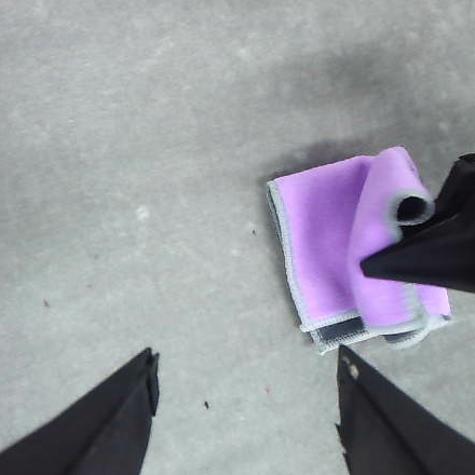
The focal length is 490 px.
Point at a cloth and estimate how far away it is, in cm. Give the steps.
Pixel: (341, 211)
Endpoints: (341, 160), (383, 336)
Apparent span = sqrt((383 - 341)**2 + (336 - 160)**2) = 181 px
Real span ~ 12.8 cm
Depth = focal length * real span / apparent span = 490 * 12.8 / 181 = 34.7 cm
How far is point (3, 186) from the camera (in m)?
0.325
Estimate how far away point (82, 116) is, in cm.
34.3
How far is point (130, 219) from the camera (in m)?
0.341
